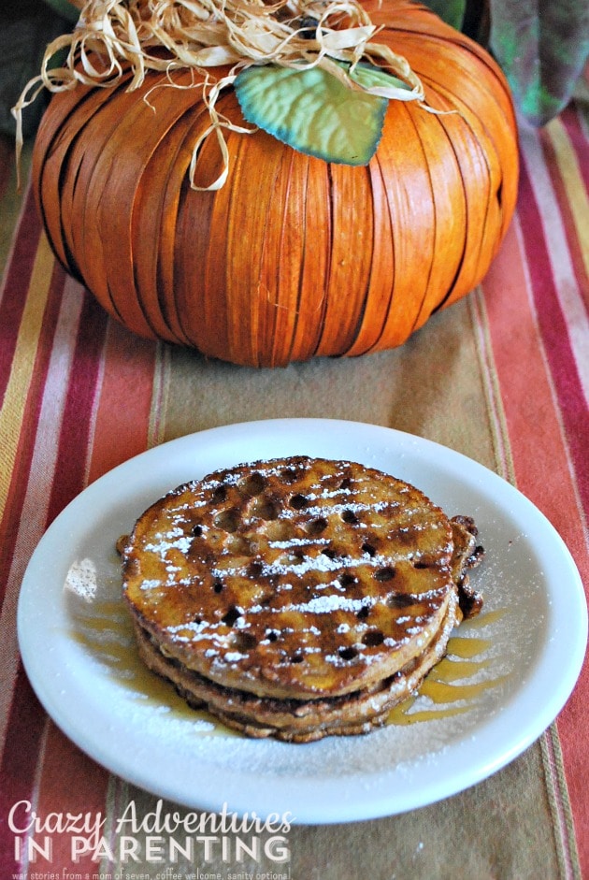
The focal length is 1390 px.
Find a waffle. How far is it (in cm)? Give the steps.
Location: (296, 594)
Endpoints: (125, 597), (476, 594)
Apparent size = √((476 - 125)² + (597 - 594)²) = 351 px
Physical size ≈ 10.7 cm
Depth = focal length × physical size / apparent size = 1390 × 10.7 / 351 = 42.4 cm
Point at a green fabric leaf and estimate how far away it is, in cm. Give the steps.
Location: (317, 109)
Endpoints: (237, 91), (380, 124)
Apparent size = √((380 - 237)² + (124 - 91)²) = 147 px
Physical size ≈ 5.3 cm
Depth = focal length × physical size / apparent size = 1390 × 5.3 / 147 = 50.1 cm
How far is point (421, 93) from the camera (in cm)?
51.7
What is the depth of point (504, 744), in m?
0.397
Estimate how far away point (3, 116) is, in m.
0.713
